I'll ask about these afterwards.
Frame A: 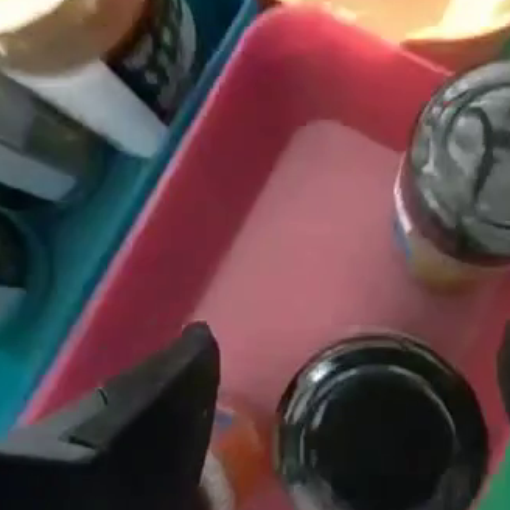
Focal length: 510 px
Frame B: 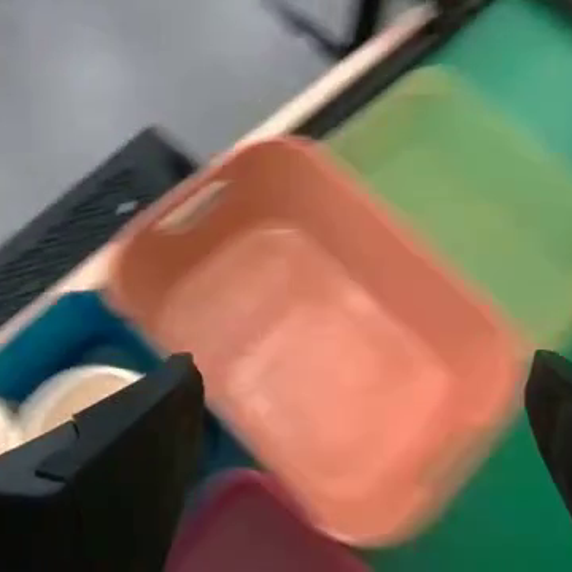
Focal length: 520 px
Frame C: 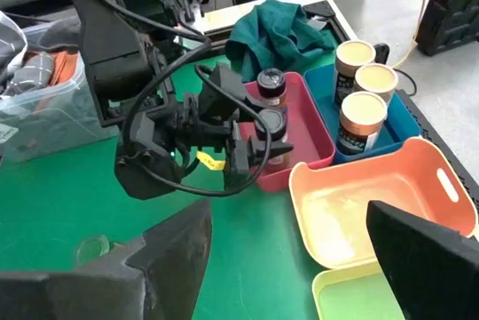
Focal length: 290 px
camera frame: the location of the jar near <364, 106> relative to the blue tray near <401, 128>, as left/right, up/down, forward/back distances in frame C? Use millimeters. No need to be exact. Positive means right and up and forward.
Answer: (-80, 22, -64)
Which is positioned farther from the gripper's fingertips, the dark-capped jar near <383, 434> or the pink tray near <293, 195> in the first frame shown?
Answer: pink tray
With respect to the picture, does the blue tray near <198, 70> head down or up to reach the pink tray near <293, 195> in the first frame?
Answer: down
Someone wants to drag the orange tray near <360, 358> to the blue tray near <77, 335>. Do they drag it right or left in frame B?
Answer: left
